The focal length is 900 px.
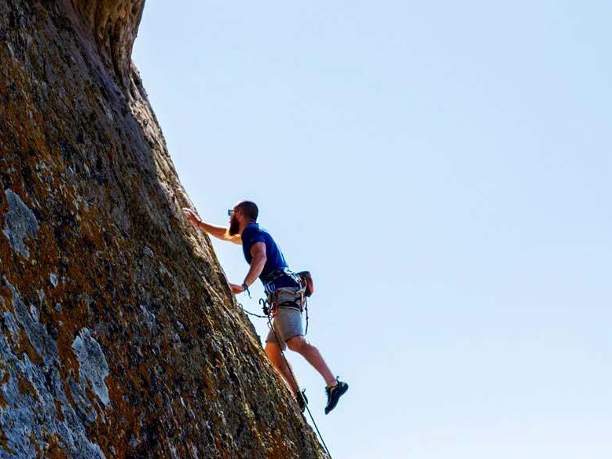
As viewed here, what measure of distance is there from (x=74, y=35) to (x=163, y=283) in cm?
305

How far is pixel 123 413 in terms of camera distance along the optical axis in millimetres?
5475

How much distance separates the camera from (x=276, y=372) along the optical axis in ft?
29.9

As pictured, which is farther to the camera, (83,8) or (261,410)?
(83,8)

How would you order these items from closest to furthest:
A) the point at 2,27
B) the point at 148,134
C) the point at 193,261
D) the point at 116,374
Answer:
the point at 116,374 < the point at 2,27 < the point at 193,261 < the point at 148,134

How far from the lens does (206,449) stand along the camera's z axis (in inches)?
250

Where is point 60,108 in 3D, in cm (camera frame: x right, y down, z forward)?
(-200, -99, 733)

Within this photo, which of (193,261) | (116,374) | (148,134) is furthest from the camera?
(148,134)

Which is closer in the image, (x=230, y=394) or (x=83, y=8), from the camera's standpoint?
(x=230, y=394)

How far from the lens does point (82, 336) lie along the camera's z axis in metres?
5.48

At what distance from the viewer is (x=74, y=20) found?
9.28 m

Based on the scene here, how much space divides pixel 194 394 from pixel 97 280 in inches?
46.4

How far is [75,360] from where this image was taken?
5242mm

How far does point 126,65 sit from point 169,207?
9.06ft

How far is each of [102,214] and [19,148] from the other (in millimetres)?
1157

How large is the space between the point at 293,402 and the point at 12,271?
4527 mm

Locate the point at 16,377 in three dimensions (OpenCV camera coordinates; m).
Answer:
(-1.46, 0.75, 4.52)

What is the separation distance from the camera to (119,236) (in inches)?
277

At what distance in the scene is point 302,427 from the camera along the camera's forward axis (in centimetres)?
880

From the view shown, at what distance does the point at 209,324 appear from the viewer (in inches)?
306

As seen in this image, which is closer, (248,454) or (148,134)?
(248,454)

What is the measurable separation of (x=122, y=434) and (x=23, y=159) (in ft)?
6.30

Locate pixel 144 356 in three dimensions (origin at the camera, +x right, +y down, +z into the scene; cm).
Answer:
(-111, 88, 621)
